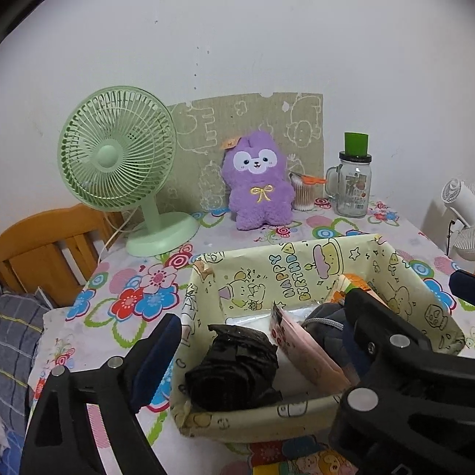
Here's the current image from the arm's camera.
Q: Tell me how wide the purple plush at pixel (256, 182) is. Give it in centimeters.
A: 13.1 cm
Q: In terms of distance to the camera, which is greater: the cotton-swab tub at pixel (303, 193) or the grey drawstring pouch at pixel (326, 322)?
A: the cotton-swab tub
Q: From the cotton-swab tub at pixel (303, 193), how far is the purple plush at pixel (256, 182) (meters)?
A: 0.125 m
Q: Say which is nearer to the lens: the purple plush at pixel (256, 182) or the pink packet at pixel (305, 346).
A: the pink packet
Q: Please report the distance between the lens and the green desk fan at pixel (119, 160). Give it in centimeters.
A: 26.7 cm
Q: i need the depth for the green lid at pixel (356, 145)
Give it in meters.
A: 0.390 m
